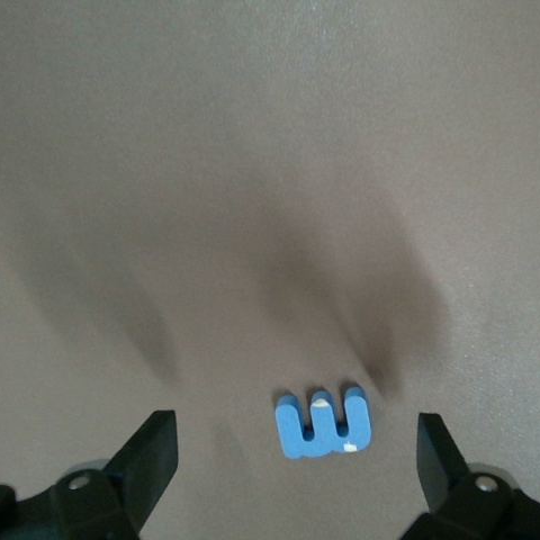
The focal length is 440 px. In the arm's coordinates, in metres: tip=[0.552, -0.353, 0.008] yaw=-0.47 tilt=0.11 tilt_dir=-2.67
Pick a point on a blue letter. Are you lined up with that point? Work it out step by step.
Blue letter: pixel (323, 424)
Where the gripper would land: (299, 427)
Error right in the image ~ 0.009 m
Error up in the image ~ 0.001 m
Image right, in the arm's axes = (cos(yaw), sin(yaw)) = (cos(-0.47), sin(-0.47)) = (0.892, -0.453)
Image up, in the arm's axes = (-sin(yaw), cos(yaw)) = (0.453, 0.892)
Move = error right * image right + error up * image up = 0.009 * (0.892, -0.453) + 0.001 * (0.453, 0.892) = (0.008, -0.003) m
Target = tip + move = (0.552, -0.353) + (0.008, -0.003) = (0.560, -0.356) m
Distance to move = sqrt(0.008**2 + (-0.003)**2) = 0.009 m
Lined up (within 0.02 m)? 0.009 < 0.02, so yes
